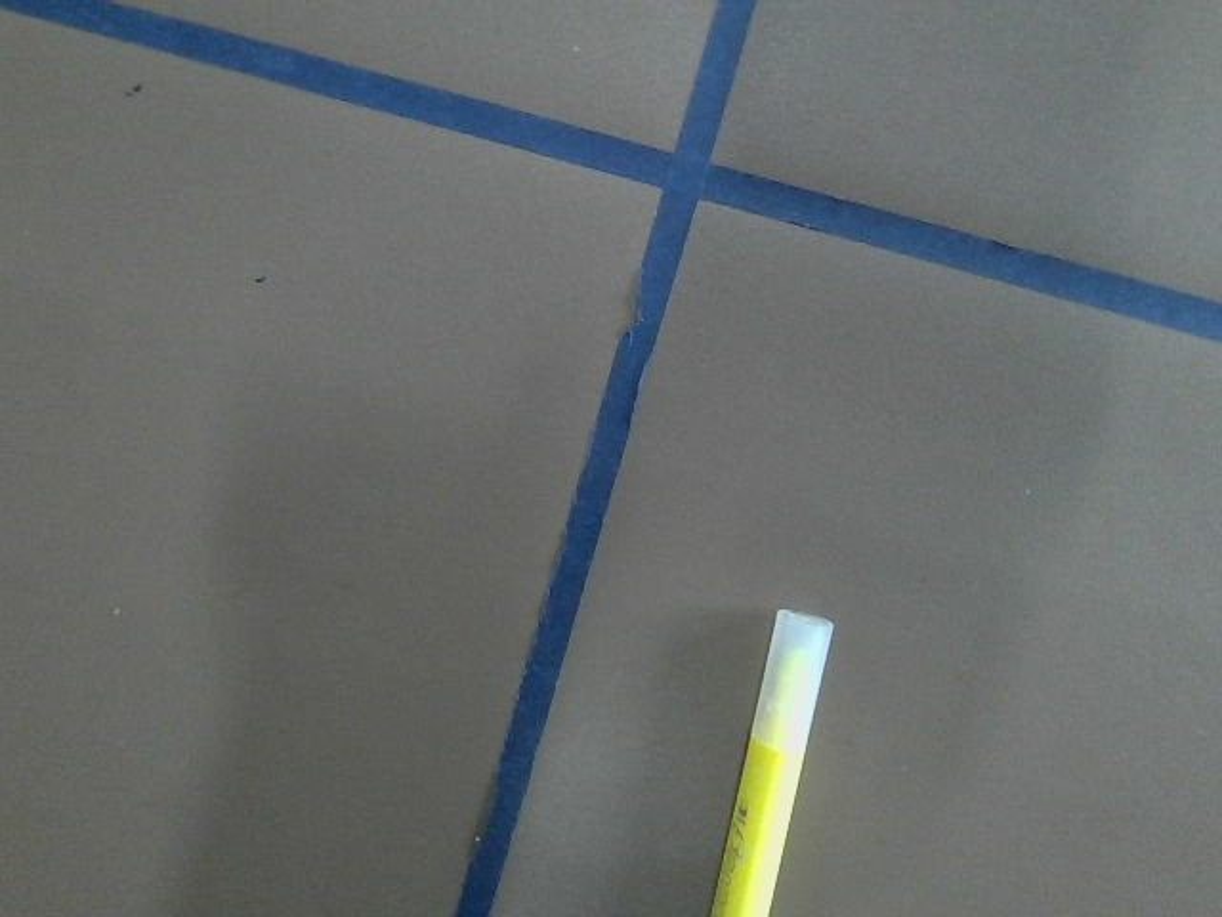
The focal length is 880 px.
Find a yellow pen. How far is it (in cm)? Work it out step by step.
Location: (760, 812)
Edges: (745, 762), (799, 774)
Size in pixels = √((799 − 745)² + (774 − 762)²) = 55 px
Actual size ≈ 1.5 cm
Depth = focal length × actual size / size in pixels = 880 × 1.5 / 55 = 24.0 cm
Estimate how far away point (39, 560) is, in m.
0.262
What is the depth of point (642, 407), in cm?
25.0
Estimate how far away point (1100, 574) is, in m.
0.246
